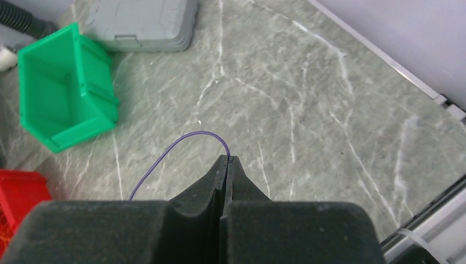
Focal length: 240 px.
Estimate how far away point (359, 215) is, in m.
0.033
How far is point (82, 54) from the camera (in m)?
0.370
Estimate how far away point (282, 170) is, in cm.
33.1
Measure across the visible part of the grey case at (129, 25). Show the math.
Real span ≈ 20.0 cm
Edges: (84, 25), (193, 25)
Span in the image = 193 - 84 = 109 px
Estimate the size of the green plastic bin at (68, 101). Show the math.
Real span ≈ 18.4 cm
Edges: (42, 39), (86, 139)
Span in the image = √((86 - 42)² + (139 - 39)²) = 109 px
